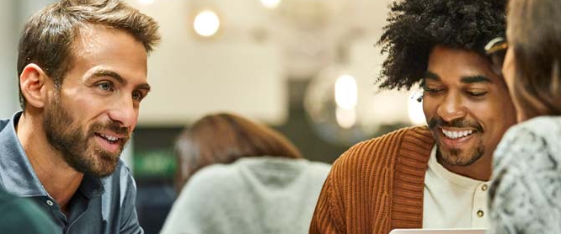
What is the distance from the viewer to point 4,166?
2081 millimetres

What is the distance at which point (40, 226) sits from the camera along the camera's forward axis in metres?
1.23

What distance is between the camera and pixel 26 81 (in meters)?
2.17

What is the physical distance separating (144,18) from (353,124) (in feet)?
10.4

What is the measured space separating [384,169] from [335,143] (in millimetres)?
2927

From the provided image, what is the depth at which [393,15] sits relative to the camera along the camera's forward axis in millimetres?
2265

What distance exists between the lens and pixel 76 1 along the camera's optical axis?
7.25ft

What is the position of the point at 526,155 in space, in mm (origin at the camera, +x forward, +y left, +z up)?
(1393, -350, -55)

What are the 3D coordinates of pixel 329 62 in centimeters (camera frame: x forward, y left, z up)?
(572, -29, 32)

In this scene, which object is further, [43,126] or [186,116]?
[186,116]

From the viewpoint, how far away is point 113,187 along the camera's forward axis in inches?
88.2

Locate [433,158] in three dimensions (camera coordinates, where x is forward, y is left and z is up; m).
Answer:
(2.17, -0.34, -0.09)

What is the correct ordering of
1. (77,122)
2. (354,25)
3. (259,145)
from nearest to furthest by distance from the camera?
1. (77,122)
2. (259,145)
3. (354,25)

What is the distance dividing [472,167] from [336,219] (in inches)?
12.6

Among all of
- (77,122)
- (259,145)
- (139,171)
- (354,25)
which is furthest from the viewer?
(354,25)

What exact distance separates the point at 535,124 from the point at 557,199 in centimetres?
12

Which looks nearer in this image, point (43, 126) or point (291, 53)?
point (43, 126)

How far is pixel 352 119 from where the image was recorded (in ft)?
17.5

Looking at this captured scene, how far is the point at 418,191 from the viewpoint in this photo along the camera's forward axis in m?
2.10

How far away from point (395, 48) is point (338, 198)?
385mm

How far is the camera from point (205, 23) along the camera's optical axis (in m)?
5.28

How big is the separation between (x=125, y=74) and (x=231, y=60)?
318 centimetres
